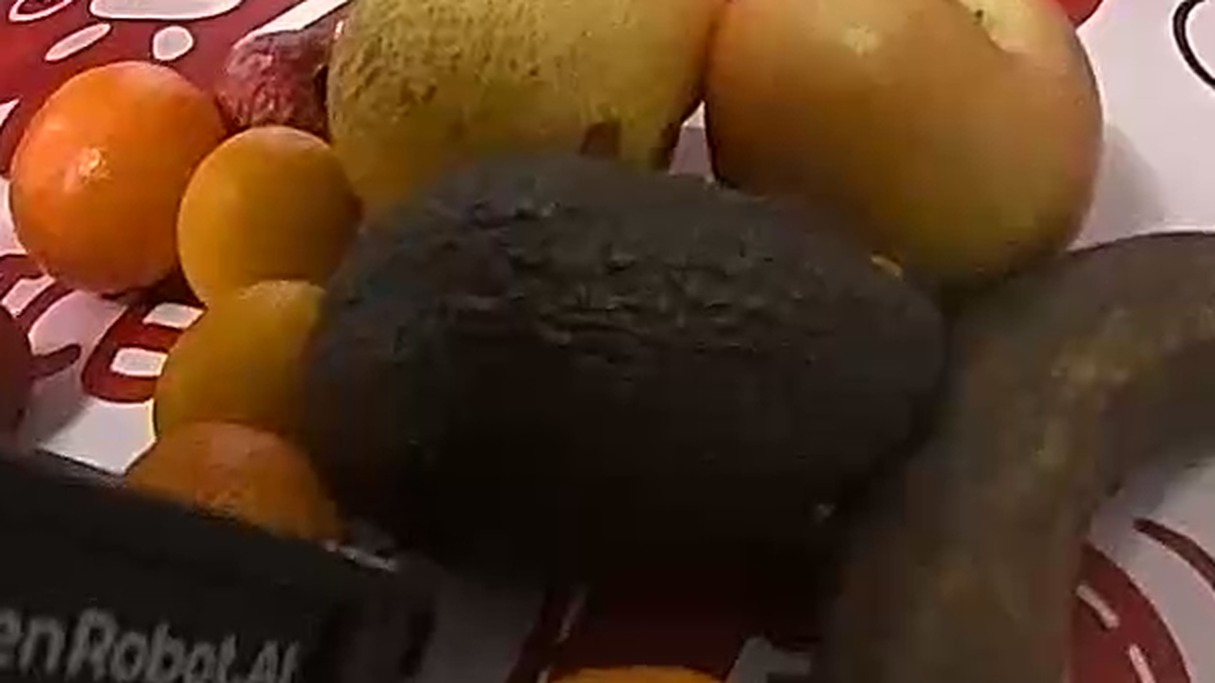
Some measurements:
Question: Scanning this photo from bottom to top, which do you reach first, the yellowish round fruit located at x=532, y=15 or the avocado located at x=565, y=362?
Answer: The avocado.

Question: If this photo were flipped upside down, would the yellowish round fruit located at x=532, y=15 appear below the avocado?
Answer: Yes.

